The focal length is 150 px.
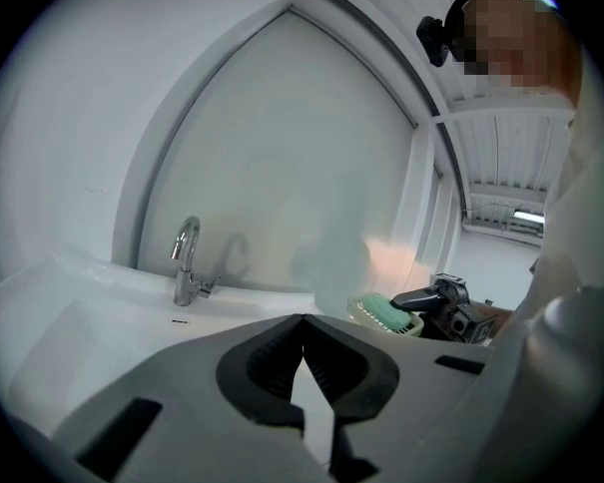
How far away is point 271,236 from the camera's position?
650mm

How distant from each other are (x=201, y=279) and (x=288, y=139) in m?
0.710

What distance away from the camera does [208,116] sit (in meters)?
0.427

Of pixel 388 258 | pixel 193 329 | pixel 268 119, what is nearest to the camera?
pixel 193 329

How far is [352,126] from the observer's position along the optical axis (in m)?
0.768

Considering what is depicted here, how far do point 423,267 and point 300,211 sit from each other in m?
1.985

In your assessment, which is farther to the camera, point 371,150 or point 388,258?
point 388,258

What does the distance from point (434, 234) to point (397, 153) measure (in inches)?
52.53

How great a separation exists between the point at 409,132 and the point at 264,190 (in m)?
1.636

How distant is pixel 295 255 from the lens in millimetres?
728

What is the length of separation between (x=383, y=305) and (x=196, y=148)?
73.0 cm

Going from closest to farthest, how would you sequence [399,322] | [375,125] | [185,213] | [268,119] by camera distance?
[399,322]
[185,213]
[268,119]
[375,125]

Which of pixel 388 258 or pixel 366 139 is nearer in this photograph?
pixel 366 139

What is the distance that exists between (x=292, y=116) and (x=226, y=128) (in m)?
0.310

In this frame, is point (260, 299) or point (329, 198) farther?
point (329, 198)

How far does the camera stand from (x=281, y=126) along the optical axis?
0.574 m

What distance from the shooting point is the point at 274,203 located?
0.630m

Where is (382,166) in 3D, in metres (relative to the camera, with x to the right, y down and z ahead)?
(0.595, -0.555, 0.964)

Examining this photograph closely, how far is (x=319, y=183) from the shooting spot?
0.725 metres

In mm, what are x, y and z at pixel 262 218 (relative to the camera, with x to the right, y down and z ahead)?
(-168, -99, 616)

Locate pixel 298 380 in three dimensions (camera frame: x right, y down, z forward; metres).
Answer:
(-0.009, 0.339, 0.288)

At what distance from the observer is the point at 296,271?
746 millimetres

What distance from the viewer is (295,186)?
0.662 meters
